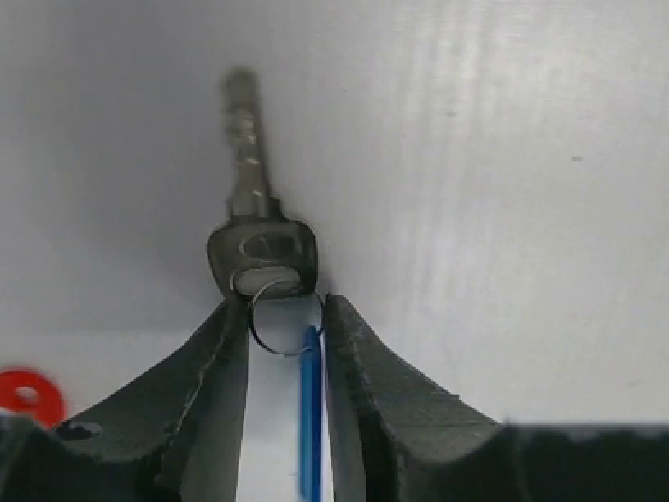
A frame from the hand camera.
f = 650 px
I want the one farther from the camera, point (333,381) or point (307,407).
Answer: Point (307,407).
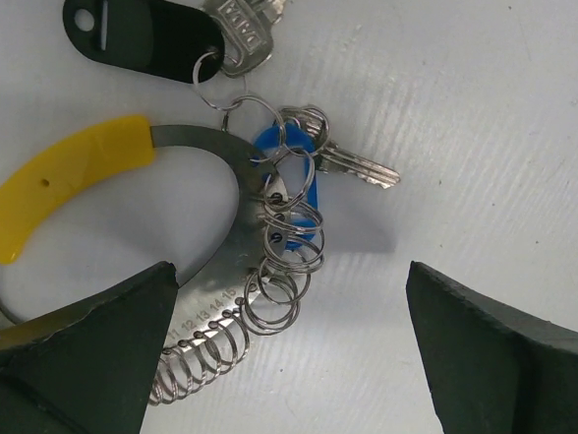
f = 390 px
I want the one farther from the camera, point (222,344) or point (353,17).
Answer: Point (222,344).
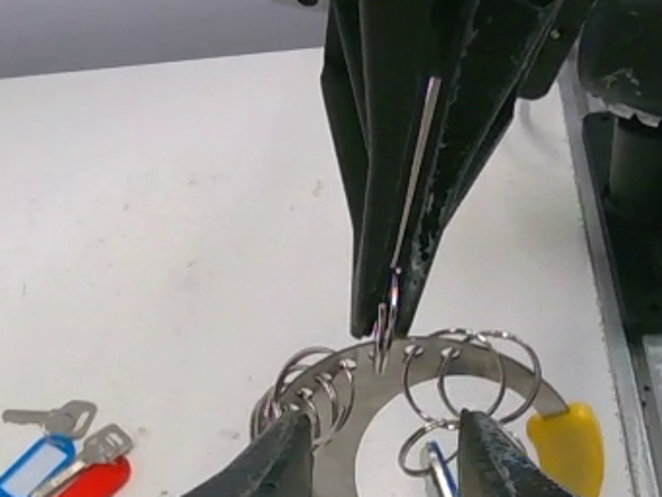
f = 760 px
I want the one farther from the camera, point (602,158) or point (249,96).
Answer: Point (249,96).
